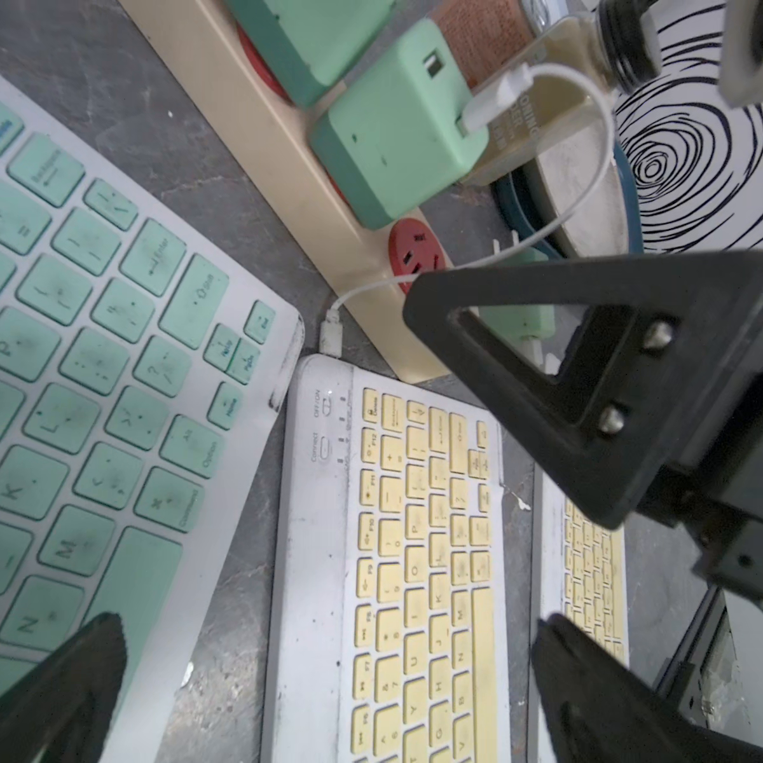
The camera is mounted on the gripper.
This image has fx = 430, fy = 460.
Operator: Pretend the robot grabs the power strip and brings it to the green charger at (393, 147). Does the gripper carry it left or right in the frame?
Robot: Right
Operator: Which vertical direction in the image should the gripper move in to avoid contact with the power strip?
Robot: Down
Operator: Should the gripper move down or up in the image to stay away from the green charger?
Robot: Down
Operator: Would the fingertips stop short of the power strip with the gripper advancing 6 cm?
Robot: Yes
Operator: Would the fingertips undershoot the level of the green charger were the gripper moved 20 cm forward along its axis?
Robot: No
